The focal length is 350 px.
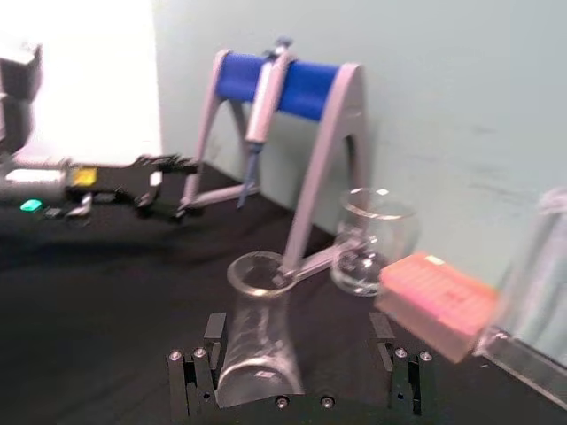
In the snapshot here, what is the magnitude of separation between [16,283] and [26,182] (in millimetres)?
144

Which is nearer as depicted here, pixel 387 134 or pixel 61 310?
pixel 61 310

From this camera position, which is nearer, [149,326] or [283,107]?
[149,326]

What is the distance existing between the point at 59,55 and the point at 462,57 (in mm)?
951

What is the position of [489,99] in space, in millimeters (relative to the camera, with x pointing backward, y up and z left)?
(-371, 122, -223)

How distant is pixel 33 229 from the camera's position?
0.534 m

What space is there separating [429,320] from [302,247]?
0.168 meters

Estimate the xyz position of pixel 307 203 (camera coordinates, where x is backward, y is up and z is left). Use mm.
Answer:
(-433, 12, -33)

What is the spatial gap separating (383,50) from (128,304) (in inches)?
17.67

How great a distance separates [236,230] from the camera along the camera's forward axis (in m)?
0.584

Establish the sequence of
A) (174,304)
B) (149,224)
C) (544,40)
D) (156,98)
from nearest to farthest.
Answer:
(544,40) → (174,304) → (149,224) → (156,98)

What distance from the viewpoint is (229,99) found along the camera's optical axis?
0.593 metres

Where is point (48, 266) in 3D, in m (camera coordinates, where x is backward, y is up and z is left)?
(-0.453, -0.071, 0.305)

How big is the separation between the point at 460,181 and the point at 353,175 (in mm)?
134

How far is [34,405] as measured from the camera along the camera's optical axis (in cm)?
28.6

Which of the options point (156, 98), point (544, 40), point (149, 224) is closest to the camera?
point (544, 40)

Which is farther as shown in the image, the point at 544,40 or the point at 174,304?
the point at 174,304

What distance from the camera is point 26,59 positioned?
27.8cm

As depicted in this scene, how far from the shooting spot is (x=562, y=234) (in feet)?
1.122

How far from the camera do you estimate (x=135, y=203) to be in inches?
15.51

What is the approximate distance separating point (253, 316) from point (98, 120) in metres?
0.988

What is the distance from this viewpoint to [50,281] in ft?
1.403

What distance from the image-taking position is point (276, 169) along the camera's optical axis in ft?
2.269
